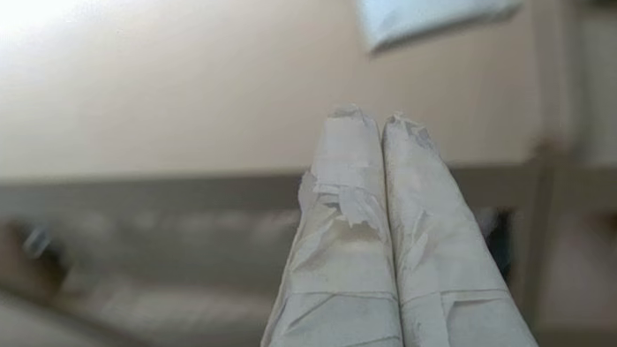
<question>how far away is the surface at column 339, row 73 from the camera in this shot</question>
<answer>Approximately 47.3 centimetres</answer>
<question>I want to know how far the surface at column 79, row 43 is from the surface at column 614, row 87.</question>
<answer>Approximately 49.7 centimetres</answer>
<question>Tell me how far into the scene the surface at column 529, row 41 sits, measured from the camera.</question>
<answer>Approximately 41.1 centimetres</answer>
